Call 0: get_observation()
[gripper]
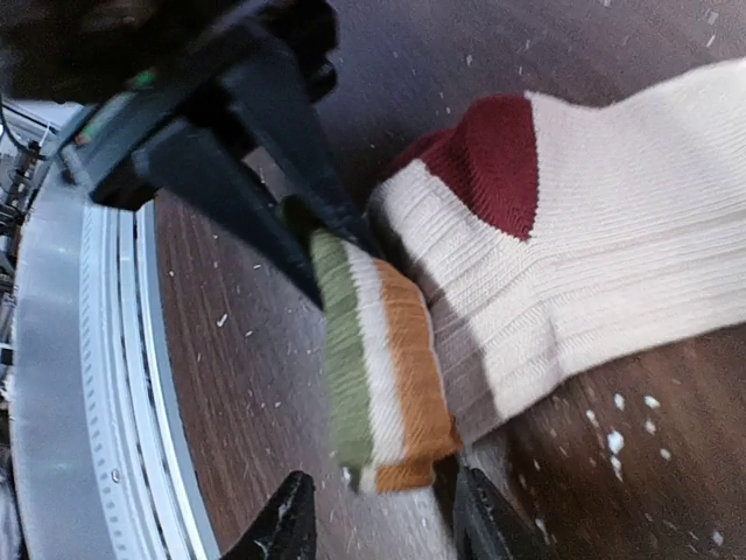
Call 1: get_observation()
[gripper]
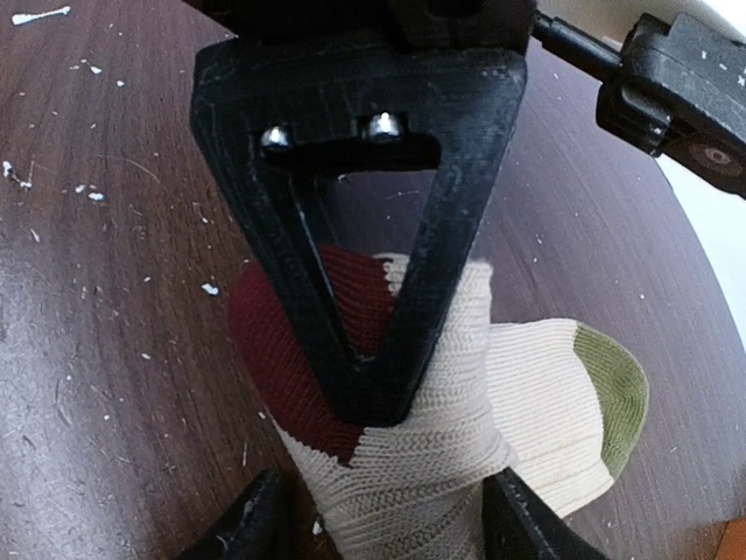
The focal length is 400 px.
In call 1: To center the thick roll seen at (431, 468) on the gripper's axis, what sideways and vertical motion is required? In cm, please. That's 1.0 cm to the right and 1.5 cm up.
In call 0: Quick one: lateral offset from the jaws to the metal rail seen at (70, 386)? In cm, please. My estimate is 28.7 cm to the left.
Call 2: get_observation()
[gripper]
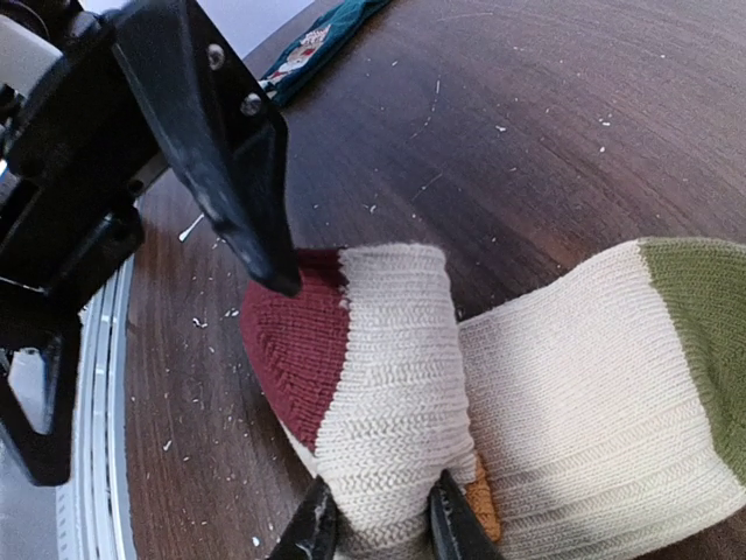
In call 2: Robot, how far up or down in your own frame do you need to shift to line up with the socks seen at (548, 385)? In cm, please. Move 2.1 cm up.
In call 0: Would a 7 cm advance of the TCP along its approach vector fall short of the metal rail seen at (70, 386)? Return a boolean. True
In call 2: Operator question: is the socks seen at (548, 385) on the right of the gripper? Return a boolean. True
